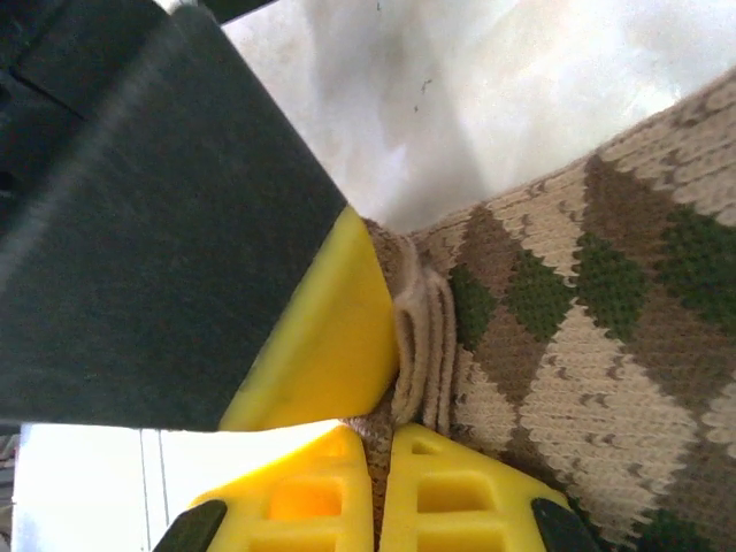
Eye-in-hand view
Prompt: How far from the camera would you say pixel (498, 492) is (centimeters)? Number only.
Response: 7

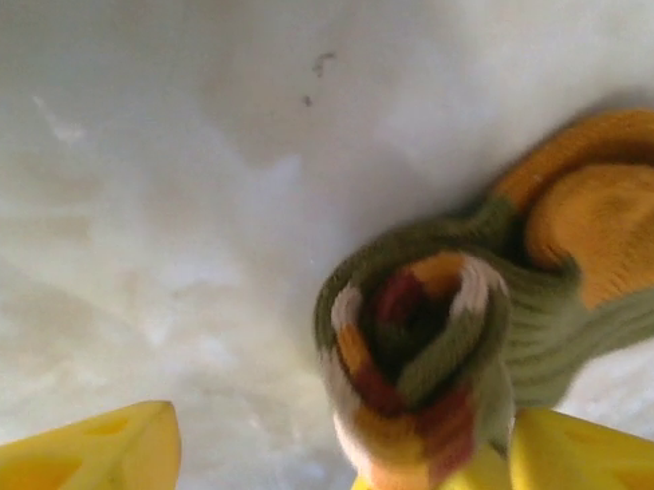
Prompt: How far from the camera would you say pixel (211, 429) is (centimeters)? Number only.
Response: 13

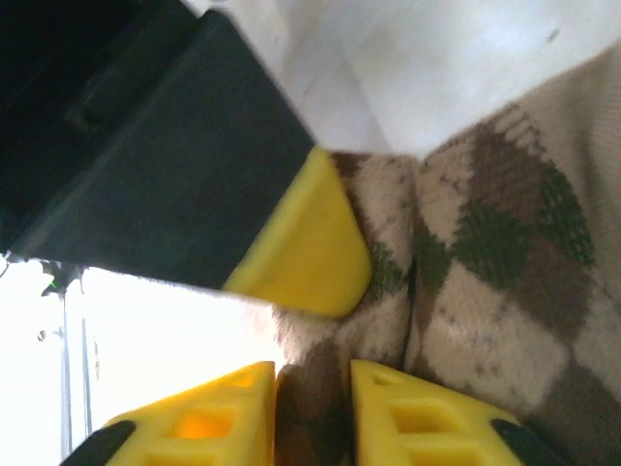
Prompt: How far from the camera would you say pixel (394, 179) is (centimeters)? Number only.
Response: 10

